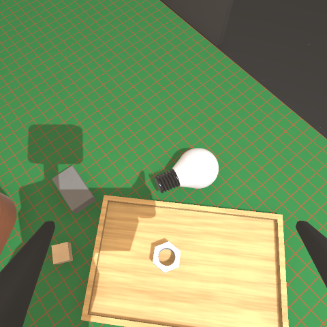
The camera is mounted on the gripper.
Say the depth of the surface at x=89, y=11. In millimetres, please.
About 527mm from the camera.

The surface at x=174, y=8 or the bulb at x=190, y=171, farther from camera?
It would be the surface at x=174, y=8.

The nut at x=175, y=252 — depth? In millimetres, please.
Around 347mm.

Distance, the block at x=62, y=253 to the bulb at x=190, y=171? In millimetres, please.
Approximately 191mm.

